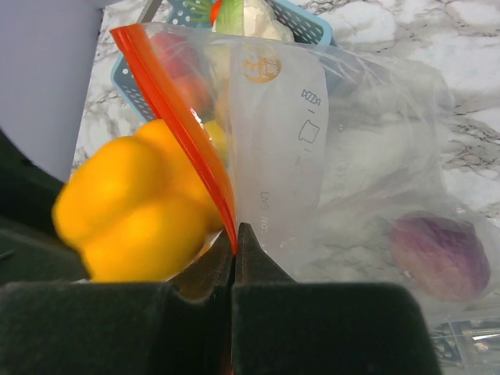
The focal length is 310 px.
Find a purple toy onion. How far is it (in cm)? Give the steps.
Pixel: (436, 249)
Edge pixels: (432, 294), (449, 219)
Span in pixels = sqrt((449 - 432)^2 + (294 - 219)^2) = 77 px
Physical span: about 7.3 cm
Depth = focal length * physical span / span in pixels = 310 * 7.3 / 77 = 29.4 cm
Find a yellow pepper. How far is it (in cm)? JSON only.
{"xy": [136, 210], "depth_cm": 13.1}
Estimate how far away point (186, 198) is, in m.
0.145
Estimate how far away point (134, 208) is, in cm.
13.0
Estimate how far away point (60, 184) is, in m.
0.186
